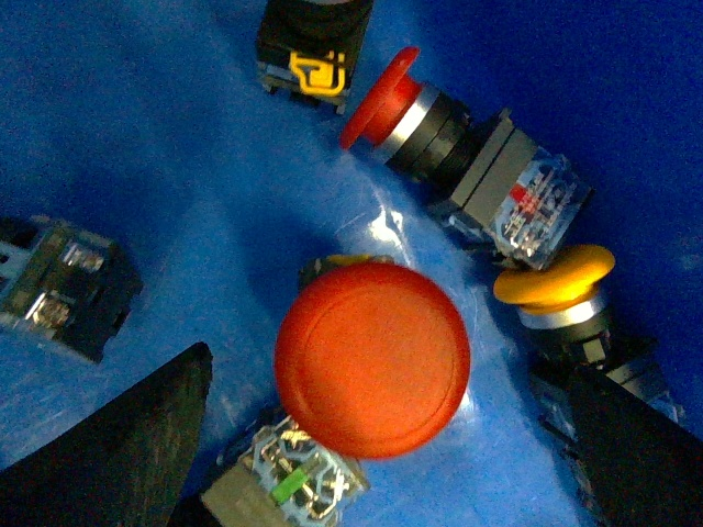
Which is positioned closer to the gripper's fingertips, the black switch block at column 308, row 51 or the yellow button at column 555, row 276?
Options: the yellow button | the black switch block
Answer: the yellow button
The red button at column 372, row 357 doesn't move, so does the black switch block at column 308, row 51 have to travel farther from the camera or closer to the camera to get to it?
Options: closer | farther
Answer: closer
In the wrist camera image, does the yellow button at column 555, row 276 need to be moved right or left to be at the red button at column 372, row 357?
Options: right | left
Answer: left
If the robot picked up the black switch block at column 308, row 51 and carried it over to the red button at column 372, row 357, would it move up or down in the image?
Options: down | up
Answer: down
